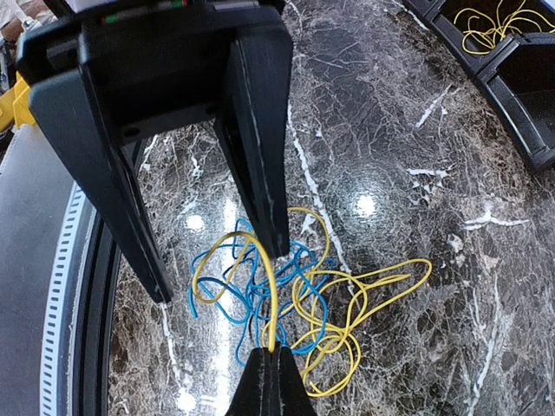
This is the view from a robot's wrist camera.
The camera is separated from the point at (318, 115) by 0.303 m.
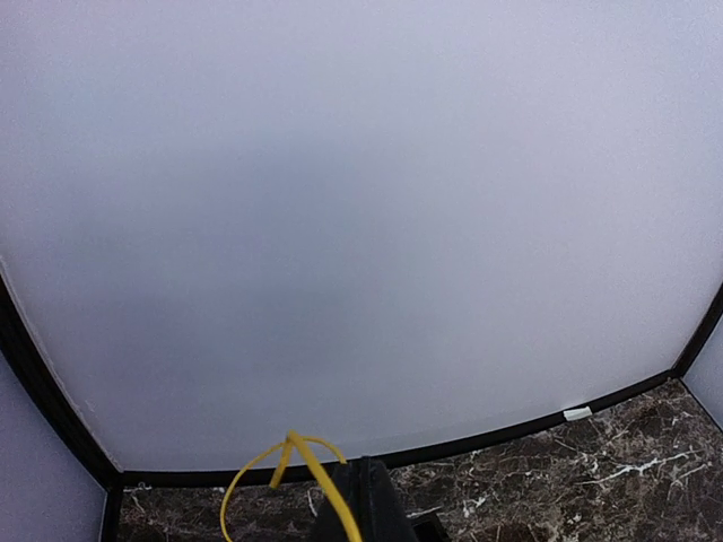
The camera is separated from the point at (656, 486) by 0.442 m.
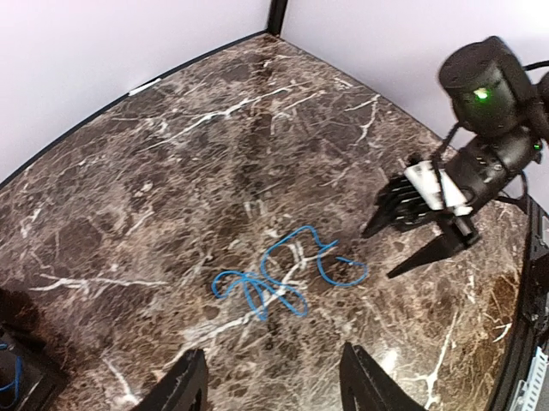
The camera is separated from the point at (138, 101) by 0.422 m.
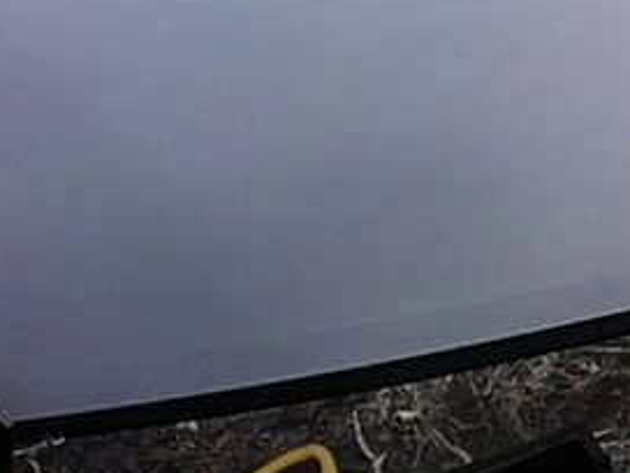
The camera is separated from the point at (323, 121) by 0.469 m.
